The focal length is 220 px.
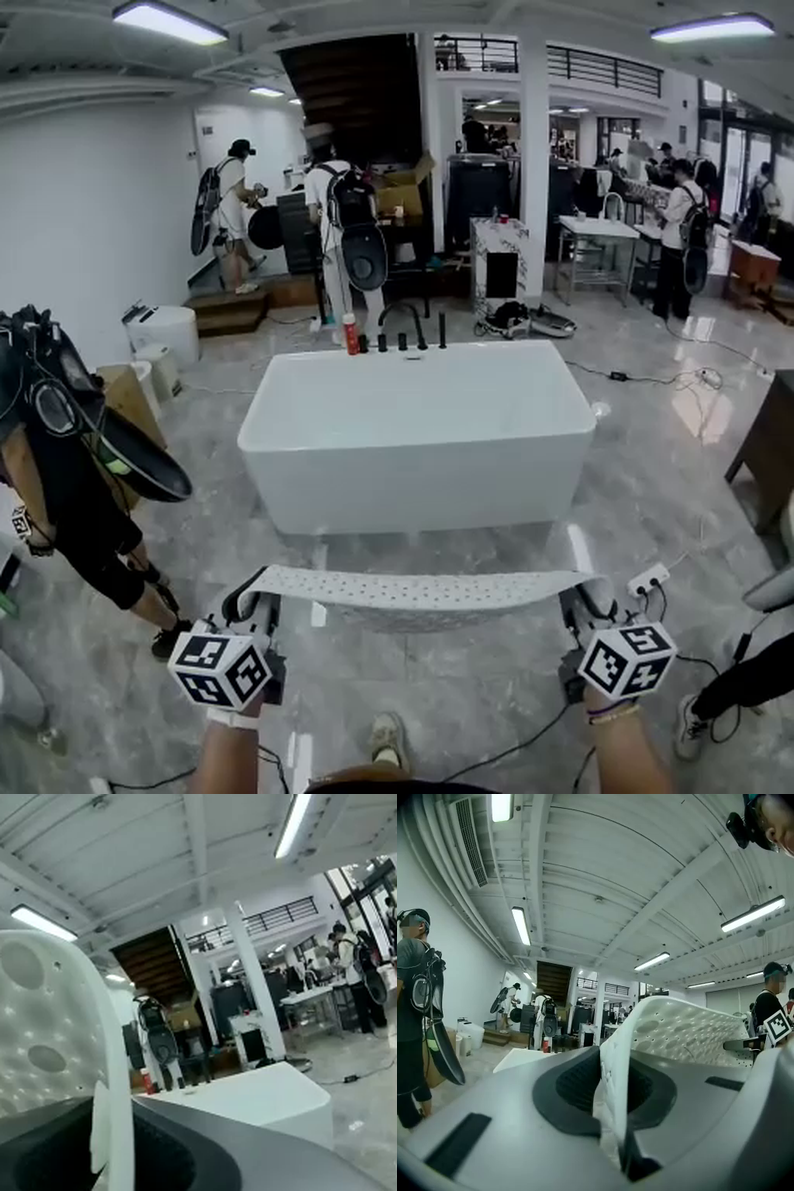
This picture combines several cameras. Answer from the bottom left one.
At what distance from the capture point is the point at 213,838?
2.33 meters

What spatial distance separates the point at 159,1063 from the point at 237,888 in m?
3.01

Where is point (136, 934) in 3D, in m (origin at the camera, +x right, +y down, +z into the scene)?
(-1.030, -1.005, 3.635)

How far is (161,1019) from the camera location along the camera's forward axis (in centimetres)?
256.7

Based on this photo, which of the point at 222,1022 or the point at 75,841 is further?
the point at 222,1022

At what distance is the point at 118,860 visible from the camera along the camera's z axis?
2032 millimetres

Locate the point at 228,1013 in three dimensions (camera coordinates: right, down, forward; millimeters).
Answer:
(479, 334, 3660)

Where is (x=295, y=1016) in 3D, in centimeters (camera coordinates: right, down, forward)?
(155.0, 37.6, 363.2)

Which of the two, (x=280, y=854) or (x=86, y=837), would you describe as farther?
(x=280, y=854)

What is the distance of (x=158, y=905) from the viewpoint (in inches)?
132.96

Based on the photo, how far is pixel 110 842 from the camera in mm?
1742

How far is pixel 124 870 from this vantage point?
2.25 m

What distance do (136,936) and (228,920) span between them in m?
1.56

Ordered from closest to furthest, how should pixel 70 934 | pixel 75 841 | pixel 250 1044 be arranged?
pixel 75 841 → pixel 70 934 → pixel 250 1044

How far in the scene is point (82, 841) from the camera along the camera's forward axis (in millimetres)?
1548

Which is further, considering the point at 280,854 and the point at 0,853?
the point at 280,854

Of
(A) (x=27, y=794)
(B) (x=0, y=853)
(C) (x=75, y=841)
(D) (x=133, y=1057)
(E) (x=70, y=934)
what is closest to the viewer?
(A) (x=27, y=794)

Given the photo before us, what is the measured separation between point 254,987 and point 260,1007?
31.4 cm

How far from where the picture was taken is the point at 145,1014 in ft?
8.34

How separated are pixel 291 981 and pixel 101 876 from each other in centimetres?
349.4

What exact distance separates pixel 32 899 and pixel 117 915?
1.35 meters

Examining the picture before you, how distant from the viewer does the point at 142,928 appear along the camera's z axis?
3.62 m

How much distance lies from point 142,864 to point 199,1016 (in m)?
2.41
